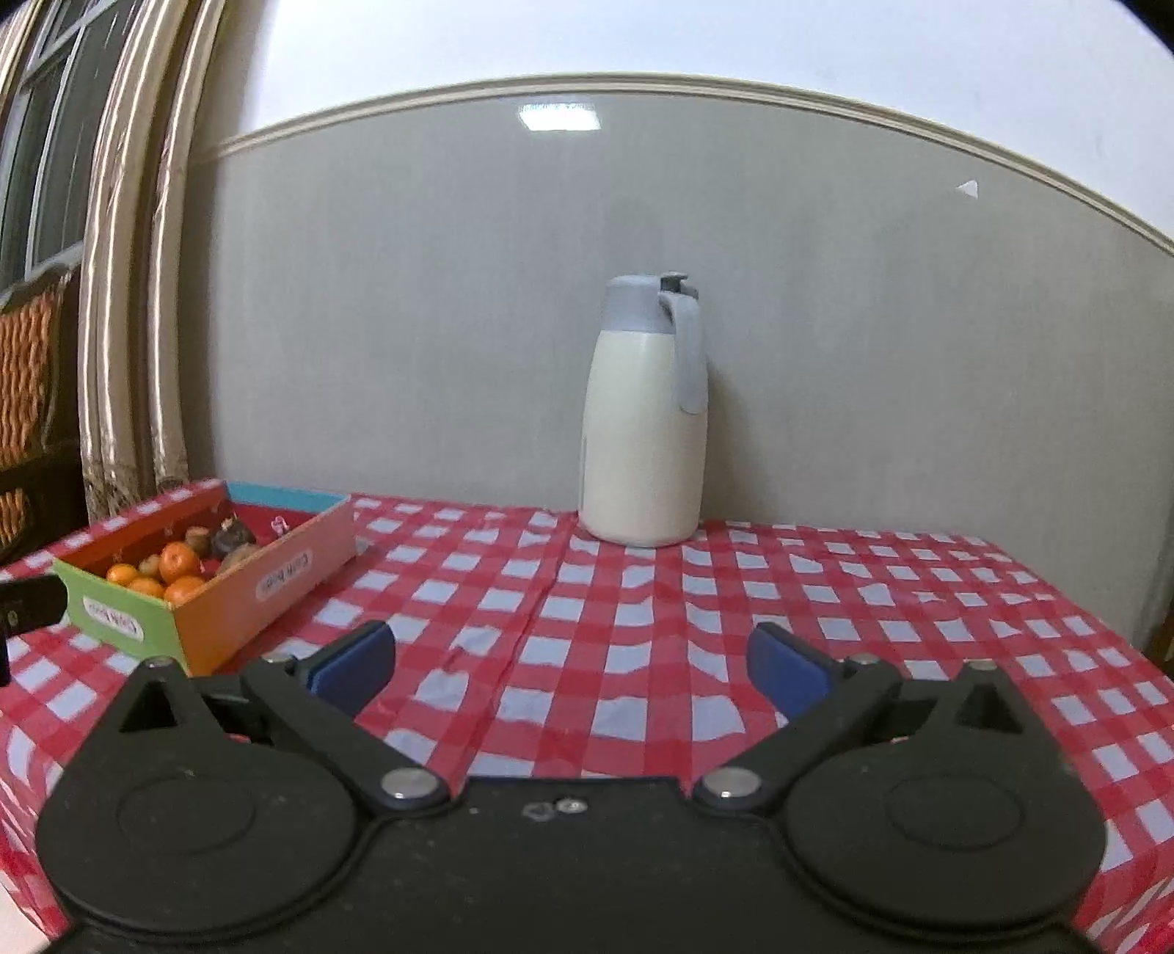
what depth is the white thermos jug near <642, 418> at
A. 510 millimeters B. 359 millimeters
A.

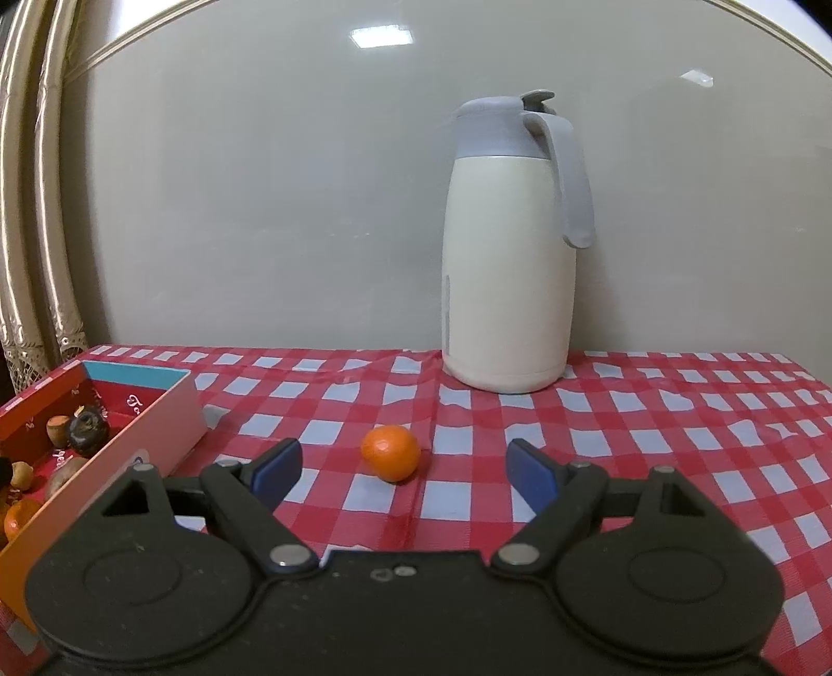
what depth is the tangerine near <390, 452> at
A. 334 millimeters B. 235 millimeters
B.

